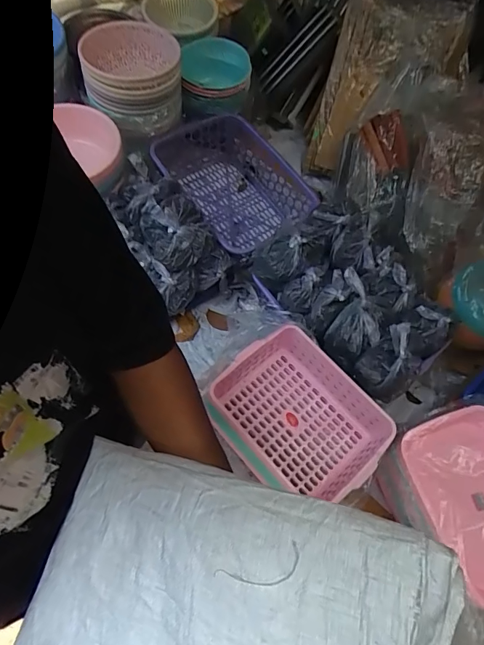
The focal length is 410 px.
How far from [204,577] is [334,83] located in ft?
3.953

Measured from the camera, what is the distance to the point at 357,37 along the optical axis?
3.441ft

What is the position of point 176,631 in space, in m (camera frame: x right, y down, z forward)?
(-0.055, 0.260, 0.345)

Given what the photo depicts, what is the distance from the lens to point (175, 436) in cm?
42.8

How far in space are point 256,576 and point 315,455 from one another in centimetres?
49.0

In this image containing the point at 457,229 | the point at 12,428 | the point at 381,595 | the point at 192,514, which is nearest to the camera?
the point at 12,428

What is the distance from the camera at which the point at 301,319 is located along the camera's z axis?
90.2 centimetres

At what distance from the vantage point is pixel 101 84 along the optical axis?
3.218 ft

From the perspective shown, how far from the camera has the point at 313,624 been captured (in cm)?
32.0

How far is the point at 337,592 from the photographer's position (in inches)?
12.68

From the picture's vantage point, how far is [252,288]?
109.0 centimetres

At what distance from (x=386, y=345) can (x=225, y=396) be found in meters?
0.341

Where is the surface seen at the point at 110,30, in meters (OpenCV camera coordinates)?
(-0.334, -0.742, 1.047)

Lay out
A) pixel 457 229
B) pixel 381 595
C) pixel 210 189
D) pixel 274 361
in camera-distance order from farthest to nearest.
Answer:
1. pixel 210 189
2. pixel 457 229
3. pixel 274 361
4. pixel 381 595

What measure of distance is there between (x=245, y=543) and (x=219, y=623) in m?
0.062

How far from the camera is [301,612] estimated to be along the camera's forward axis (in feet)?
1.060

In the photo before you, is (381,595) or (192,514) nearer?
(381,595)

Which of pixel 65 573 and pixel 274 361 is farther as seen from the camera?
pixel 274 361

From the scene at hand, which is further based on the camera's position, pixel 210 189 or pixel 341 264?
pixel 210 189

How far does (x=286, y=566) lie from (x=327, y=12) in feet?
4.213

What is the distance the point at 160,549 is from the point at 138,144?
962 millimetres

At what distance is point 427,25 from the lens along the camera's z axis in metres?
1.073

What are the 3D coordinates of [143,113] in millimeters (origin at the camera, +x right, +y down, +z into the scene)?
(-243, -516, 1017)
